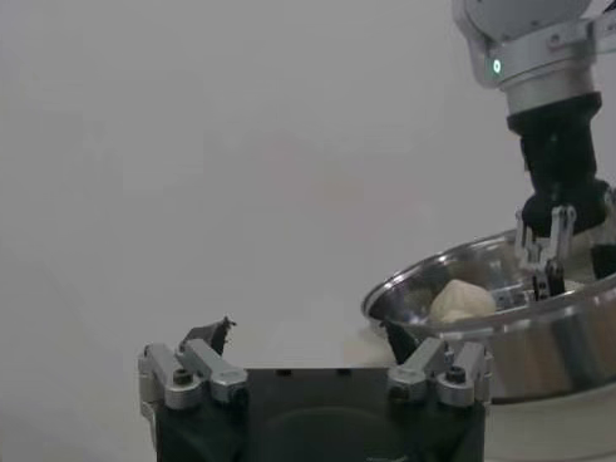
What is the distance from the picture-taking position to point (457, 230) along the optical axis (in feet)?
2.416

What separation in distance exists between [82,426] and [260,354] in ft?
1.080

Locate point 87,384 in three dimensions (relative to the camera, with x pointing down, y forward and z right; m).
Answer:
(0.262, 0.679, -0.377)

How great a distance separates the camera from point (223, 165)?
2.262 feet

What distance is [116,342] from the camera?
68.1 cm

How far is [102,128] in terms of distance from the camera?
2.170ft

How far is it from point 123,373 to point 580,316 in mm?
661

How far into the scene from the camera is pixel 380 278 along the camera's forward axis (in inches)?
28.60

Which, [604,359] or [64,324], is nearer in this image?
[604,359]

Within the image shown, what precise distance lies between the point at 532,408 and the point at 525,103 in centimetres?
23.6

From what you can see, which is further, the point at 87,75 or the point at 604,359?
the point at 87,75

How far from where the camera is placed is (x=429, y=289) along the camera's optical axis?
1.829 ft

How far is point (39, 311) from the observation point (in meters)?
0.663

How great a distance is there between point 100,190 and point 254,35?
0.363 metres

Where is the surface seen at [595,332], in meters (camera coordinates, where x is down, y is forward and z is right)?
(0.075, 0.317, 0.214)

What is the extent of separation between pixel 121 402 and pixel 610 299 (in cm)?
70.3

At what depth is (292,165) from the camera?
2.306 feet

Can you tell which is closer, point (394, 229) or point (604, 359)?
point (604, 359)

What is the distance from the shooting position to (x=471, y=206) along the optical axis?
739 mm

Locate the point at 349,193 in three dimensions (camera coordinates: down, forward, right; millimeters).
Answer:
(-63, 714, 70)

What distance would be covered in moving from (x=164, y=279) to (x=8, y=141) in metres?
0.339
